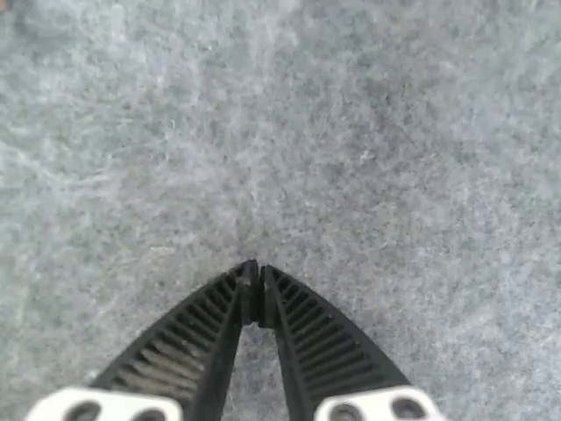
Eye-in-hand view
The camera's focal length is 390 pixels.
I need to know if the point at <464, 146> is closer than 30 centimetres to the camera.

yes

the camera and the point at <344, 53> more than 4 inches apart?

yes

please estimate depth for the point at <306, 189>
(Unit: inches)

4.9 inches

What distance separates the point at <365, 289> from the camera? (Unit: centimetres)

13.2 centimetres

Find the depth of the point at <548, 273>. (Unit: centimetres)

14.8 centimetres

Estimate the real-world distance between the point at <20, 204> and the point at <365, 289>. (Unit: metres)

0.105 metres

